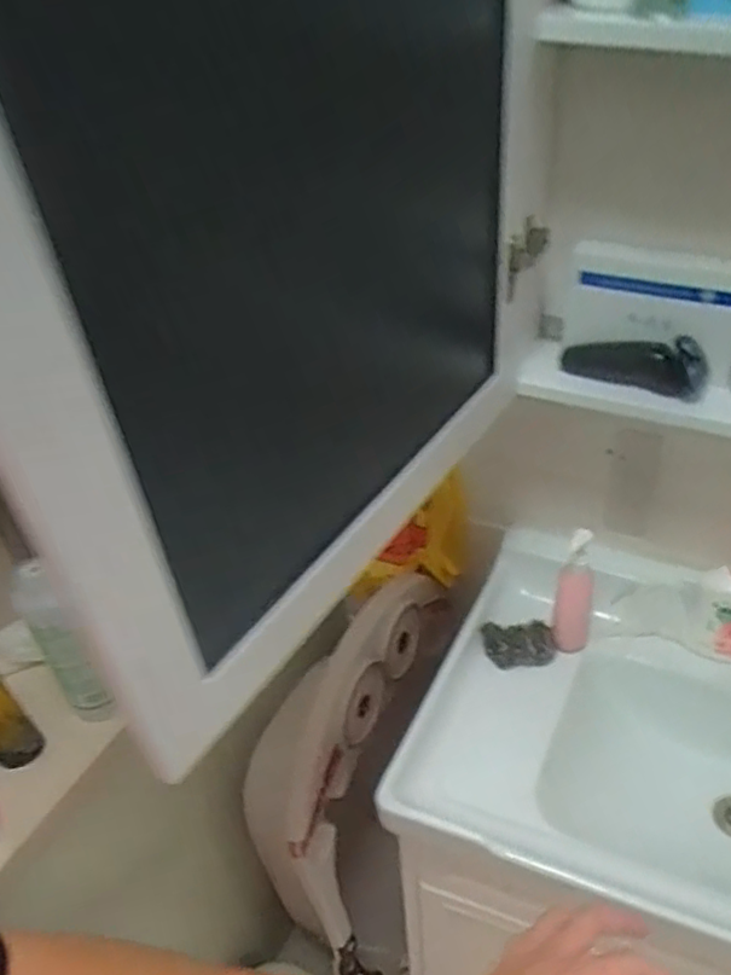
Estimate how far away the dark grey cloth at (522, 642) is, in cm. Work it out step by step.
Opposite edges: (482, 646), (555, 644)
True span ≈ 9.7 cm
Apparent span = √((555 − 482)² + (646 − 644)²) = 73 px
Focal length ≈ 740 px
Depth = focal length × true span / apparent span = 740 × 9.7 / 73 = 98.3 cm
